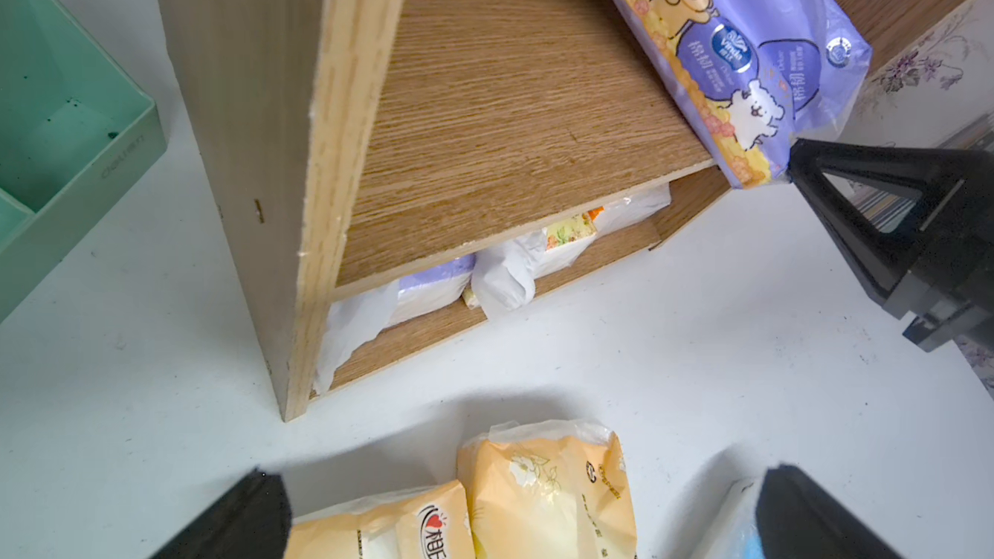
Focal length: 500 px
Operator: Along the gripper's pointing direction, would the purple pack at (760, 55) lie beyond a 0.3 m advance?
Robot: no
Operator: what's the in-plane offset to the purple pack at (760, 55) from the tool tip's line
I need it in m.
Robot: right by 0.113 m, up by 0.041 m
